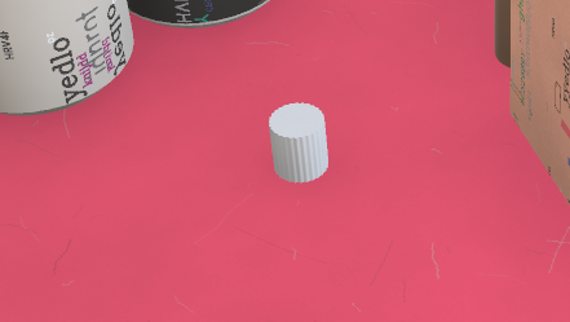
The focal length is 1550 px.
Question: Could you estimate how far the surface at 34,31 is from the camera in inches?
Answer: 19.3

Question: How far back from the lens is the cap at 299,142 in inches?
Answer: 18.5

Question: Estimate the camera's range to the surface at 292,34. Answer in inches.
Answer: 21.3

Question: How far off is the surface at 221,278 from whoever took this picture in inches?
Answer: 17.8

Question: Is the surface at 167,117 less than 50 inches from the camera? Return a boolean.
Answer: True

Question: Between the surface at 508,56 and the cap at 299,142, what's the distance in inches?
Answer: 3.4

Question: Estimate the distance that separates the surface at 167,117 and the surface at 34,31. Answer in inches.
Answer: 2.1

